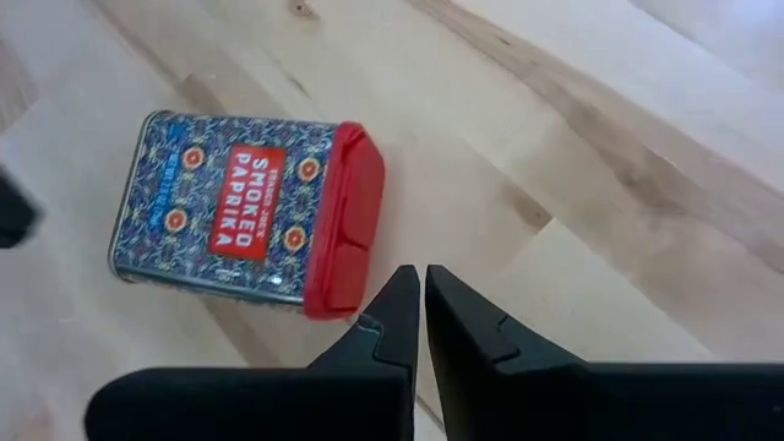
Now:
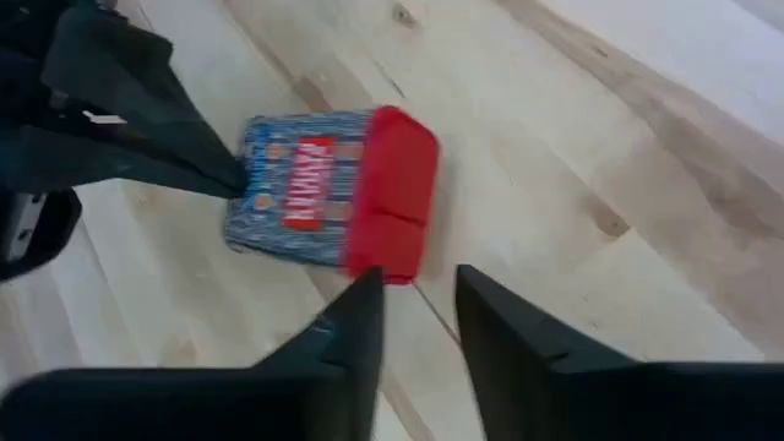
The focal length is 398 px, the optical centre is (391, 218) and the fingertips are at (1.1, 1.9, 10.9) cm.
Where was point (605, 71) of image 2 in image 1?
[510, 59]
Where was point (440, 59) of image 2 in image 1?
[344, 53]
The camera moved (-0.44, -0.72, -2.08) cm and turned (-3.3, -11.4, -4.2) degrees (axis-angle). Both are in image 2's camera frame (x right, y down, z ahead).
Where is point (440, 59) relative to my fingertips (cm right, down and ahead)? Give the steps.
In image 1: (344, 53)
Lens distortion: small
Corrected for the turn = (344, 53) rotated by (3.3, 11.4, 4.2) degrees = (437, 25)
Parallax in y = 25 - 59 = -34 px
Pixels from centre = 25 - 218 = -193 px
Depth = (focal length · move down - pixels from centre · move ahead) / parallax = (398 · (-0.72) - (-193) · (-2.08)) / (-34) = (-286.56 - 401.44) / (-34) = -688 / (-34) = 20.2 cm
Right of the camera = (x - centre x) · depth / focal length = (440 - 391) · 20.2 / 398 = 2.5 cm
Down from the camera = (y - centre y) · depth / focal length = (59 - 218) · 20.2 / 398 = -8.1 cm
From the fingertips = (right, down, depth) - fingertips = (2.5, -8.1, 20.2) - (1.1, 1.9, 10.9) = (1.4, -10.0, 9.3) cm
Would closing now pinch that exact spot? no
